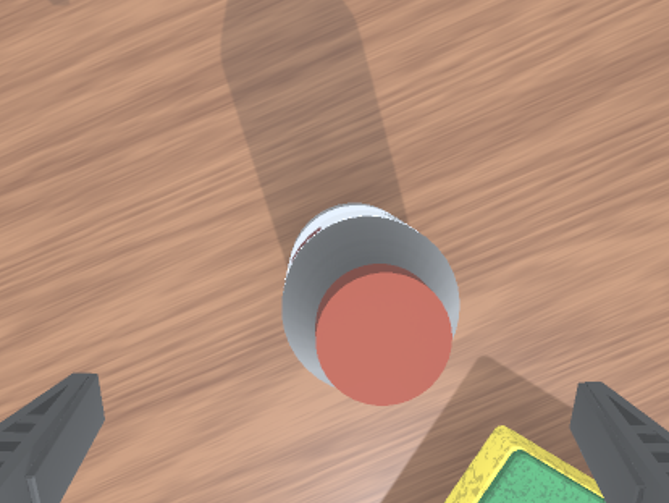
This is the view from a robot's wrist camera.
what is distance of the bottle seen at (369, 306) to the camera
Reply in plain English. Seen from the camera, the bottle seen at (369, 306) lies at a depth of 14.2 centimetres.
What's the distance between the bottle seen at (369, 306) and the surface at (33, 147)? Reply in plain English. The surface at (33, 147) lies at a distance from the bottle seen at (369, 306) of about 15.6 centimetres.
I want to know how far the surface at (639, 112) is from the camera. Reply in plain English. The distance from the camera to the surface at (639, 112) comes out to 24.3 centimetres.
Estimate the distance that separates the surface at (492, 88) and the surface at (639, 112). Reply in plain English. The 3D distance between the surface at (492, 88) and the surface at (639, 112) comes to 5.6 centimetres.
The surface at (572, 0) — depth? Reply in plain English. In camera coordinates, the surface at (572, 0) has a depth of 23.7 centimetres.
